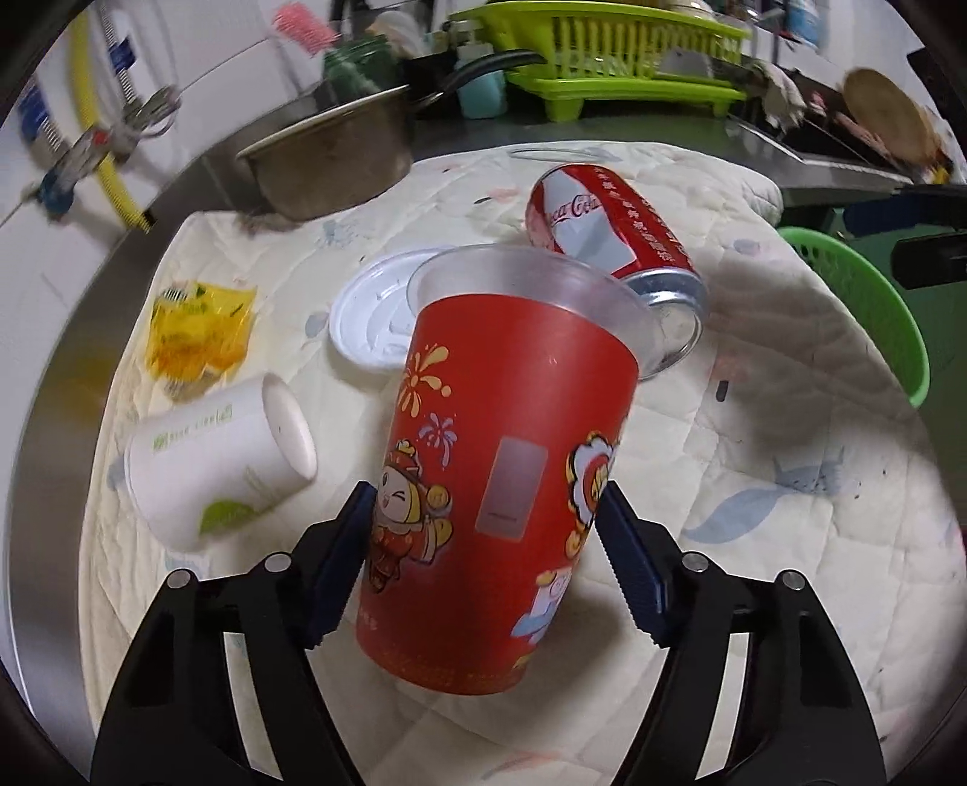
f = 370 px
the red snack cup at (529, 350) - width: 0.06 meters
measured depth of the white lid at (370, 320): 0.21 meters
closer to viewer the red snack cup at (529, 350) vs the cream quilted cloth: the red snack cup
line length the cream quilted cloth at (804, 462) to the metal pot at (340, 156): 0.39 meters
